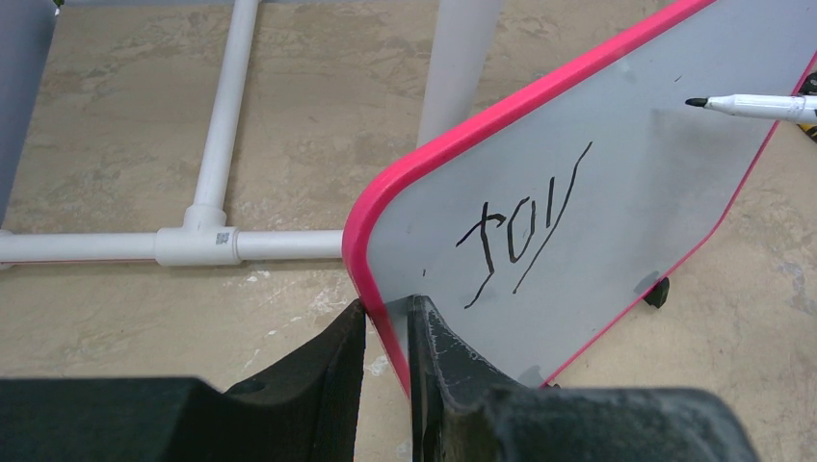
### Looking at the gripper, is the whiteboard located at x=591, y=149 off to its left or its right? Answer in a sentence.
To reach the whiteboard, the hand has to go right.

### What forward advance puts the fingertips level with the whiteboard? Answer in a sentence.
In the pointing direction, the distance still to close between the jaws and the whiteboard is 4.9cm.

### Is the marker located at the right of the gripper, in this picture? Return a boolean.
True

